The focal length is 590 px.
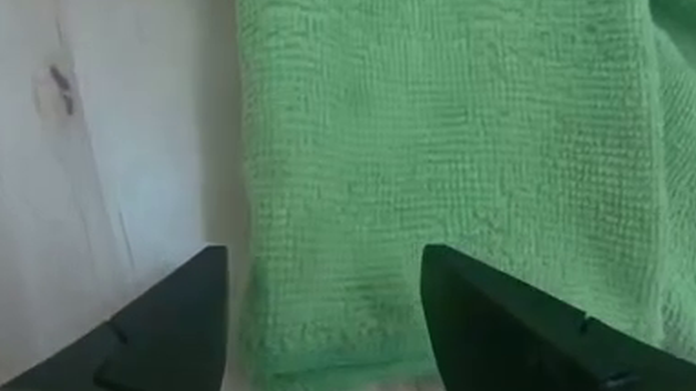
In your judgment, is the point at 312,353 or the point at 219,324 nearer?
the point at 219,324

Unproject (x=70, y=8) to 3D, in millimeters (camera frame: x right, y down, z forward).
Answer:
(-60, -40, 117)

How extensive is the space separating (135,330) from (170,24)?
0.08 metres

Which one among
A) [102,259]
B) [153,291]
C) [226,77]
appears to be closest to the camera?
[153,291]

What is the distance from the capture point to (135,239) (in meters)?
0.12

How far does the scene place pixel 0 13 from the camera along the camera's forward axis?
0.11 m

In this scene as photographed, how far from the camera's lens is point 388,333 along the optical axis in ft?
0.40

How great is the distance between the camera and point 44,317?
105 millimetres

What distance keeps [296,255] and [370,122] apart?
3.3 centimetres

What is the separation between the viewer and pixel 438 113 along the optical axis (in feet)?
0.44

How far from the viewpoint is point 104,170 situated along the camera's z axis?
0.12 meters

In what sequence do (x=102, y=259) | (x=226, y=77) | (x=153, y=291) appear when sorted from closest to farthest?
(x=153, y=291), (x=102, y=259), (x=226, y=77)

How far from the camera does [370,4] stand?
13.1 centimetres

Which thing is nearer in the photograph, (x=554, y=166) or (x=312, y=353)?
(x=312, y=353)

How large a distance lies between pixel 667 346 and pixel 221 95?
0.13 meters

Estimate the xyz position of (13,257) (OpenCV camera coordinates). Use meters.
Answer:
(-0.063, 0.012, 0.104)

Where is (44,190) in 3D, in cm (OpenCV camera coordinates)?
(-6.0, -0.1, 10.9)

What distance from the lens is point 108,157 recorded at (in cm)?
11.6

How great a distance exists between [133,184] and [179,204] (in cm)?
1.0

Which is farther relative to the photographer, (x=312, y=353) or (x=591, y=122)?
(x=591, y=122)

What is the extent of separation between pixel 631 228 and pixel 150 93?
11.0 cm

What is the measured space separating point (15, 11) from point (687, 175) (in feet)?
0.58

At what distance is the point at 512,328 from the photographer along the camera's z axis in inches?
3.08
